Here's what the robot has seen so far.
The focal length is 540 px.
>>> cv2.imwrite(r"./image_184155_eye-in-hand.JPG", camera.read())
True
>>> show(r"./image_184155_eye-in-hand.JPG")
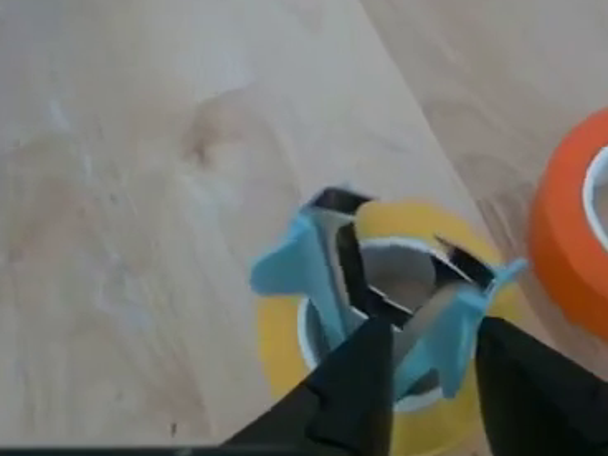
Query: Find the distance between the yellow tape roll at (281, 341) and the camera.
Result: 12.6cm
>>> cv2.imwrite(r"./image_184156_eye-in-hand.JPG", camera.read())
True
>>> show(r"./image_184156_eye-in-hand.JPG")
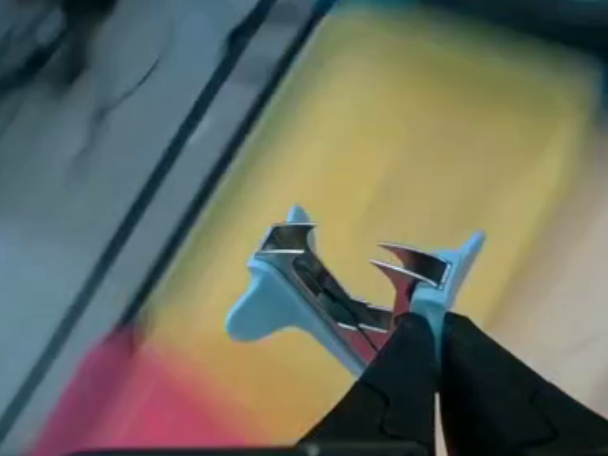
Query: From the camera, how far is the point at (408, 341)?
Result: 8.8cm
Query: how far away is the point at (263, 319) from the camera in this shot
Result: 13.2cm
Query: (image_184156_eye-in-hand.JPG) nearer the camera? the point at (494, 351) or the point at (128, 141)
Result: The point at (494, 351)
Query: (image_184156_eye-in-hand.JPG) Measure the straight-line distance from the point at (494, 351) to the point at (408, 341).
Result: 1.4cm
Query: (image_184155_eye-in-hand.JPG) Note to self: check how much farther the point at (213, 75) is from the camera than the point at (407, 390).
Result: 8.3cm
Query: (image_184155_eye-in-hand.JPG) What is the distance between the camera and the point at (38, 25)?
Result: 22.6cm
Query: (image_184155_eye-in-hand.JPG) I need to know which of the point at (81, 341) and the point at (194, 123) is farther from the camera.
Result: The point at (194, 123)
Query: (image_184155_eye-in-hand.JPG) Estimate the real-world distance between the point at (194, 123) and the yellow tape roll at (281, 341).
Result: 9.4cm
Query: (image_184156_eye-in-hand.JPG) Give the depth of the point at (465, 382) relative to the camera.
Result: 7.5cm
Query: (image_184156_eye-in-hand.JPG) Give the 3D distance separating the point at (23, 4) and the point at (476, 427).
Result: 269.9cm
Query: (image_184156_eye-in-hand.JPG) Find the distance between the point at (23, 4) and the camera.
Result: 233.7cm
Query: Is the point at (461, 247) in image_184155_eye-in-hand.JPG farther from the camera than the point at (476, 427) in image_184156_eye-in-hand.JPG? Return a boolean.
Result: True
